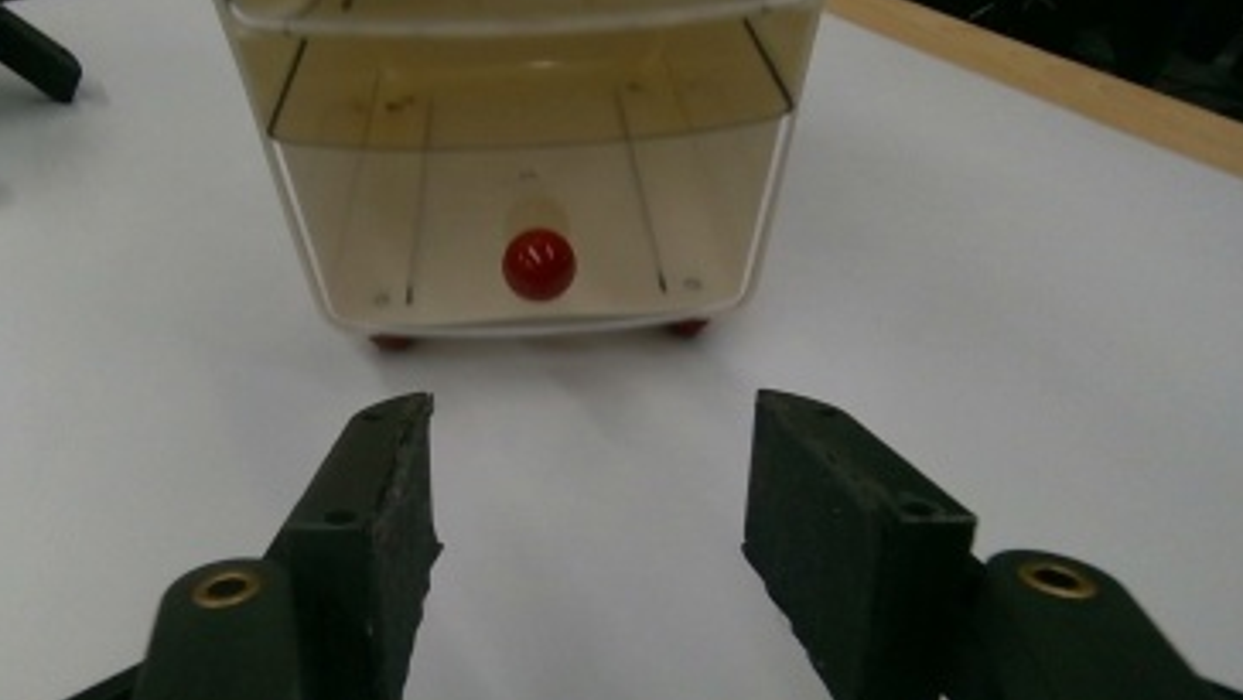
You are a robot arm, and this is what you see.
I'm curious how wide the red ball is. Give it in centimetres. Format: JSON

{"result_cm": 1.7}

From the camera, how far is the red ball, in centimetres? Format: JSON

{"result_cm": 17.4}

